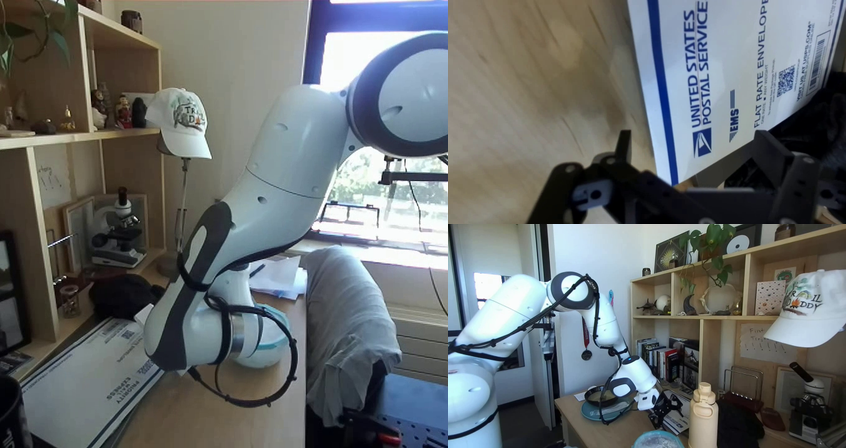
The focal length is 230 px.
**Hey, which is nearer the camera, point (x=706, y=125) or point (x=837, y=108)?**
Point (x=706, y=125)

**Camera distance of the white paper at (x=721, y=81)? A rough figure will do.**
6 inches

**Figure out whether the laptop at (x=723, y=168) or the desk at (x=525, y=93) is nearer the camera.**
The desk

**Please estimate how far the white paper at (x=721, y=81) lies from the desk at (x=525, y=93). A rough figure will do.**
5 inches

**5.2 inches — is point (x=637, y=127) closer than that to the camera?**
No

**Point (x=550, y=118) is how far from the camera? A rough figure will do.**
5 inches

